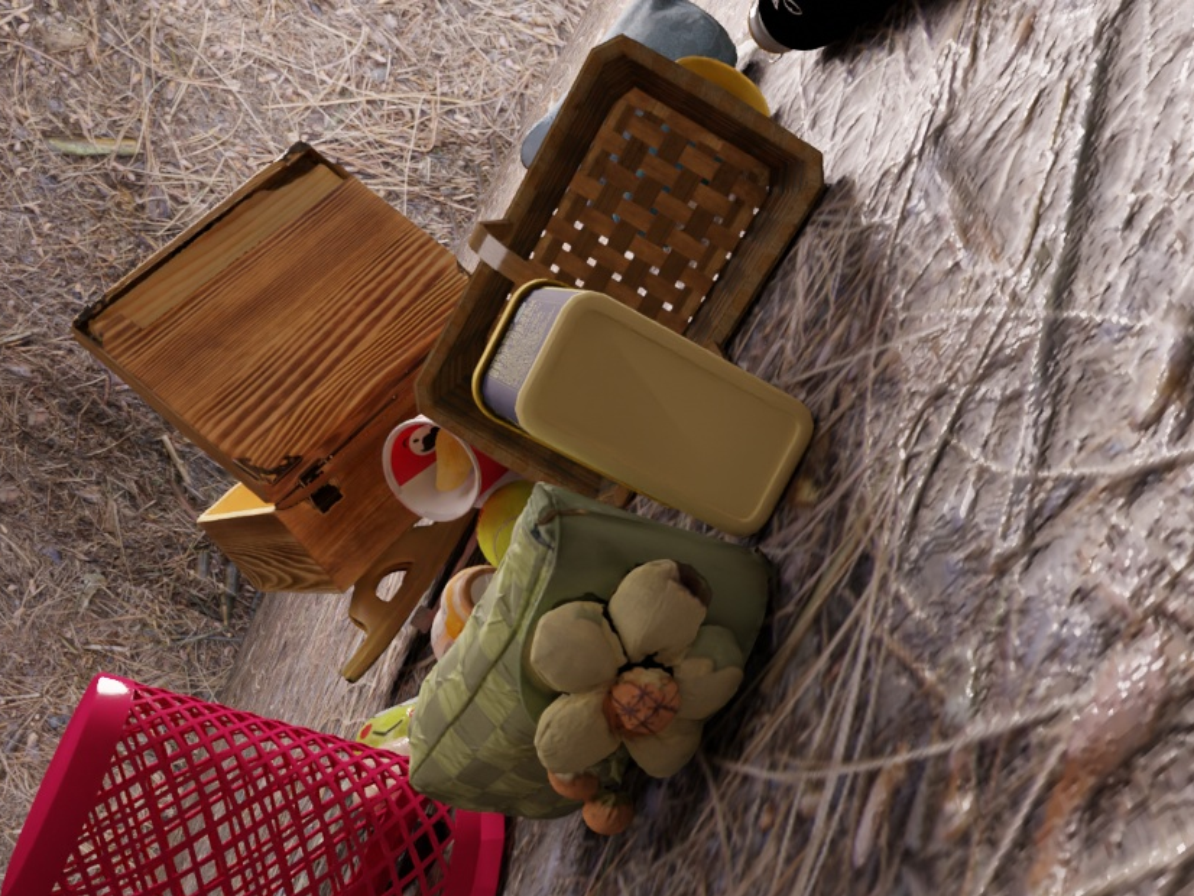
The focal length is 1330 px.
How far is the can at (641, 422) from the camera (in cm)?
62.0
